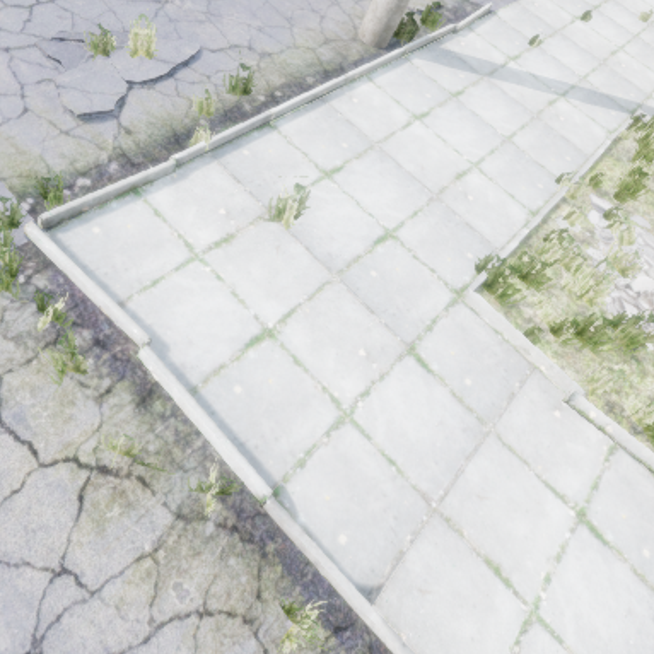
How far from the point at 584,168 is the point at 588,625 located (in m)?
5.66

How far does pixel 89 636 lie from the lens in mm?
3610

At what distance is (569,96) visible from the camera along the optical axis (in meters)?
9.07

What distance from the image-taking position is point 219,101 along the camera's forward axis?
622cm

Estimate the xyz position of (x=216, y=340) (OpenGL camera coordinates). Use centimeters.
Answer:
(-100, -10, -482)

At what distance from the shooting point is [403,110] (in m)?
7.38

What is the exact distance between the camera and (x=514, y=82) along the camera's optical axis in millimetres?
8719

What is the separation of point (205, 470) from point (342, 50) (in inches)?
244

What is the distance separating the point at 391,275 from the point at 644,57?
28.8 ft

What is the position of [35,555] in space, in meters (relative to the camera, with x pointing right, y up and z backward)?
(-1.95, -1.49, -3.66)

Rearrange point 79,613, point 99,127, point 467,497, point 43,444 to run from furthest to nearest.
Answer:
point 99,127 → point 467,497 → point 43,444 → point 79,613

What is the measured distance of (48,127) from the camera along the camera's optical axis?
5.18 metres

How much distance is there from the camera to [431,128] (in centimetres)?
738

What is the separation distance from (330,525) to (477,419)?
70.6 inches

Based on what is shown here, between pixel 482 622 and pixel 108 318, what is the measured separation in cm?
373

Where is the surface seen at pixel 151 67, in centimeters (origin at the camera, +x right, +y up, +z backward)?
(-212, 312, -602)

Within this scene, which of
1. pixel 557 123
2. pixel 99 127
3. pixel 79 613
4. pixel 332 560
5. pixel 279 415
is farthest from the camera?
pixel 557 123

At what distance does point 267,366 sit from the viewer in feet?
16.0

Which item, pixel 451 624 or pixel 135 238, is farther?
pixel 135 238

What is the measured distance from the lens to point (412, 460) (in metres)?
5.01

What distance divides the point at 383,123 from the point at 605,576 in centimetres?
532

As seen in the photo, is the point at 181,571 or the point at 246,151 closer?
the point at 181,571

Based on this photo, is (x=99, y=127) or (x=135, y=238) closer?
(x=135, y=238)
